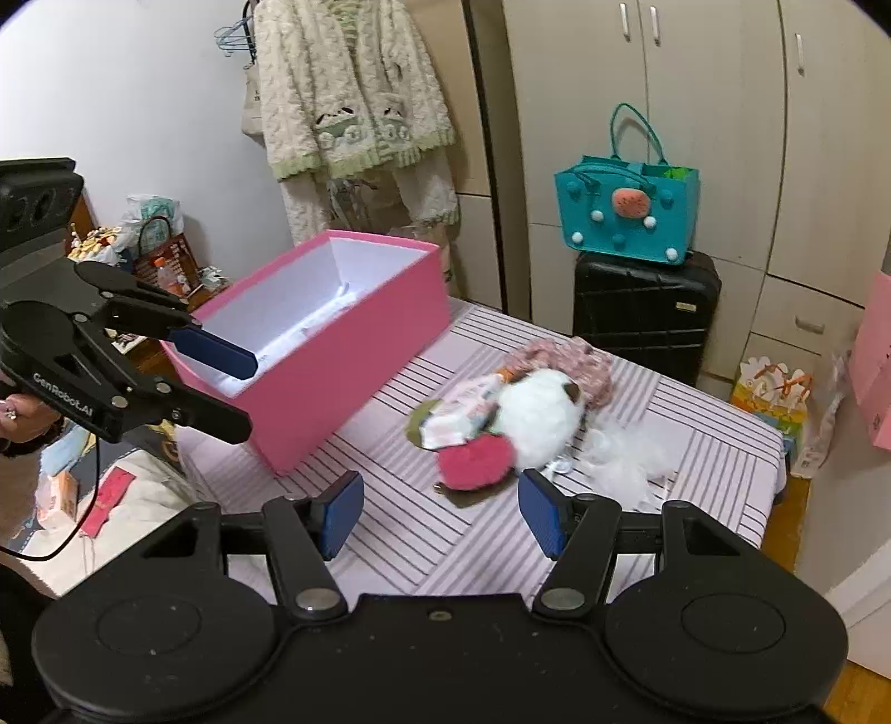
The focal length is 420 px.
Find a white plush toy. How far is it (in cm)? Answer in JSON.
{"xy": [539, 411], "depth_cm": 31.2}
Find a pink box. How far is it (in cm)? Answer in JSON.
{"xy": [382, 307], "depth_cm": 40.8}
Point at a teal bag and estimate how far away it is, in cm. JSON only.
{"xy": [647, 222], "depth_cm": 75.6}
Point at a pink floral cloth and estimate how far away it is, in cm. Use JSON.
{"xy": [589, 365], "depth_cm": 35.2}
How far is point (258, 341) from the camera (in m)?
0.525
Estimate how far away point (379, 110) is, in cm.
96.8
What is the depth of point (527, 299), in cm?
145.3
